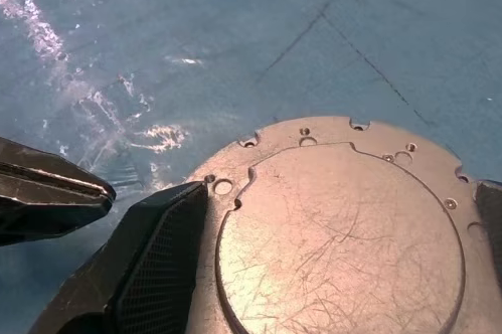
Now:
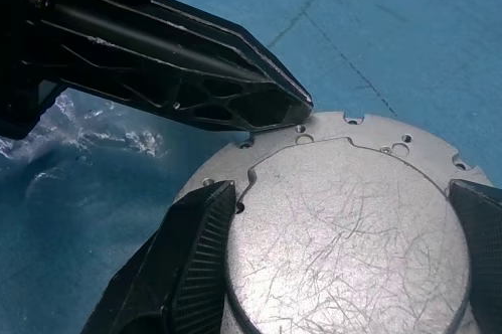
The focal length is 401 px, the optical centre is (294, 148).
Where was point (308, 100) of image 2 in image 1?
moved
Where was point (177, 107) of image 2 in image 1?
moved
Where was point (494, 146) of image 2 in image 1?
out of view
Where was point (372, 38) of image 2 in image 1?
[388, 33]
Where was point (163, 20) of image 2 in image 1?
moved
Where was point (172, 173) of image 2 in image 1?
hidden
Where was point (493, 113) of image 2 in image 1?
out of view
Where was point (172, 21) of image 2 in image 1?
moved
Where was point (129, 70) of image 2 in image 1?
moved
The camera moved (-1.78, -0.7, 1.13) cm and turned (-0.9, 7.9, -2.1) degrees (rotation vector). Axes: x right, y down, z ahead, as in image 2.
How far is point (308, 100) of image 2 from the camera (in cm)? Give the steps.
Same point in image 1: it moved, so can't triangulate
Depth by eye ~ 11.6 cm
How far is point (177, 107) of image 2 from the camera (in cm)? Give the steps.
Same point in image 1: it moved, so can't triangulate
Depth by eye ~ 10.9 cm
